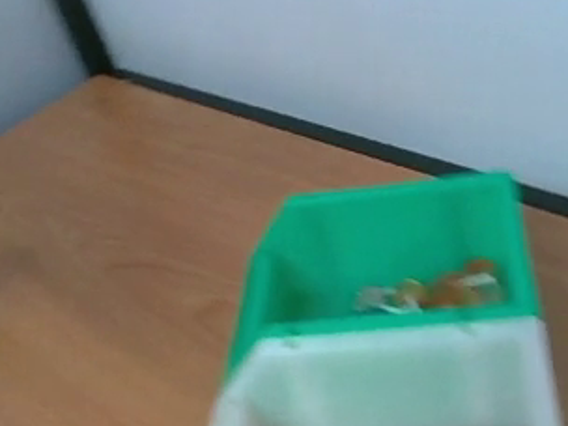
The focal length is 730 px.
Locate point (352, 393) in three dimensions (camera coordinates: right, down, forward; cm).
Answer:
(3.6, 9.5, 38.2)

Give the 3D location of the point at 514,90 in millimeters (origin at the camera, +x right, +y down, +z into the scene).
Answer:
(165, -87, 517)

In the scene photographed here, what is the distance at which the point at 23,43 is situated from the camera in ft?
2.878

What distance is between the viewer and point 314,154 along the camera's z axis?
2.125 feet

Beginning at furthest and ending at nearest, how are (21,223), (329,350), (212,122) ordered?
(212,122) → (21,223) → (329,350)

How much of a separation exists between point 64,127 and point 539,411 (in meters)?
0.625

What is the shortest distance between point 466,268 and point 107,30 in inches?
23.39

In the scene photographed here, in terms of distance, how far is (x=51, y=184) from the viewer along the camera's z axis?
0.715 metres

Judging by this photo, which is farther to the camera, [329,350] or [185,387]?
[185,387]

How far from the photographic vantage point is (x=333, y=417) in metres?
0.394

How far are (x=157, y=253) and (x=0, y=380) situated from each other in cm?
14.7

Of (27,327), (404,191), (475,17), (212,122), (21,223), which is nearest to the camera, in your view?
(404,191)

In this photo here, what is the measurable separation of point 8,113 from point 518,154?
0.605 meters

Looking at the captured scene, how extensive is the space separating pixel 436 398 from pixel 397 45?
0.302 m

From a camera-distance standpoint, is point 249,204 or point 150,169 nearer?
point 249,204

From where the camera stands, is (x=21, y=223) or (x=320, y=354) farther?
(x=21, y=223)

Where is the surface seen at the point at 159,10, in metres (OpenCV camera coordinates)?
(-0.128, -0.210, 0.789)

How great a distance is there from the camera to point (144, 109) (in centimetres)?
79.1

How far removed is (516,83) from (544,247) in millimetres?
119

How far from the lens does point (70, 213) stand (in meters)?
0.666

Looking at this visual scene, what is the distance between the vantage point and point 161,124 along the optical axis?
29.78 inches

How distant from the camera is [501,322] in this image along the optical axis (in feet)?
1.144

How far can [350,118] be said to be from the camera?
66.9 cm
